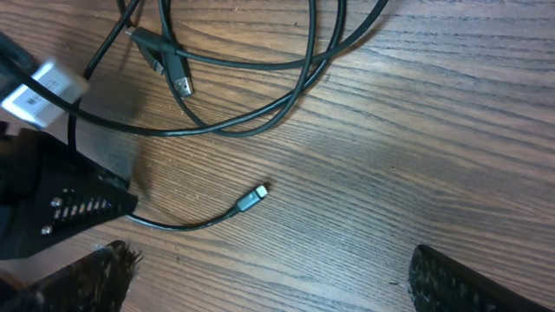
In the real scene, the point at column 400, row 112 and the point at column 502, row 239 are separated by 92 millimeters, point to point.
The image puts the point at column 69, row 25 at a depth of 252 millimeters.
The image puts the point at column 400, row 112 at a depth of 165 millimeters.
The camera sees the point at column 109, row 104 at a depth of 252 millimeters.
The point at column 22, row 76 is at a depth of 161 millimeters.
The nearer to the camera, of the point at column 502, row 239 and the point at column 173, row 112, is the point at column 502, row 239.
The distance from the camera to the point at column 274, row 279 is 222 millimeters.
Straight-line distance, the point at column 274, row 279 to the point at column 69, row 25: 286 millimeters.
